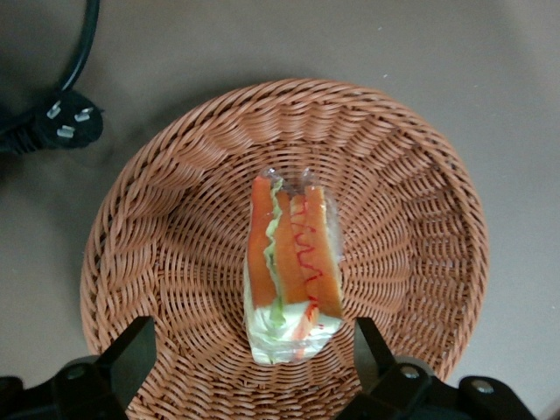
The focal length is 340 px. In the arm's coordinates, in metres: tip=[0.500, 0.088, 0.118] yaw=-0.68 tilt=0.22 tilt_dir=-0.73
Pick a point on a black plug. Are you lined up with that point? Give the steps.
Black plug: at (52, 122)
Spot straight below the gripper: (254, 314)
Offset right in the picture ≈ -0.110 m
Offset up in the picture ≈ 0.101 m
Picture right, in the arm's axes = (cos(yaw), sin(yaw)) = (cos(-0.68), sin(-0.68)) = (0.778, -0.629)
Picture up, in the arm's axes = (-sin(yaw), cos(yaw)) = (0.629, 0.778)
Move = offset right * picture right + offset up * picture up = -0.110 * (0.778, -0.629) + 0.101 * (0.629, 0.778) = (-0.022, 0.148) m
New position = tip + move = (0.500, 0.088) + (-0.022, 0.148) = (0.478, 0.236) m
Distance to move = sqrt((-0.022)^2 + 0.148^2) = 0.150 m
Lined up (within 0.02 m)? 0.150 >= 0.02, so no
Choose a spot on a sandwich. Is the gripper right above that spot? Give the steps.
Sandwich: at (290, 278)
Spot straight below the gripper: (254, 314)
Offset right in the picture ≈ 0.019 m
Offset up in the picture ≈ 0.018 m
Picture right, in the arm's axes = (cos(yaw), sin(yaw)) = (cos(-0.68), sin(-0.68)) = (0.778, -0.629)
Picture up, in the arm's axes = (-sin(yaw), cos(yaw)) = (0.629, 0.778)
Move = offset right * picture right + offset up * picture up = 0.019 * (0.778, -0.629) + 0.018 * (0.629, 0.778) = (0.026, 0.002) m
New position = tip + move = (0.500, 0.088) + (0.026, 0.002) = (0.526, 0.090) m
Distance to move = sqrt(0.026^2 + 0.002^2) = 0.026 m
Lined up (within 0.02 m)? 0.026 >= 0.02, so no
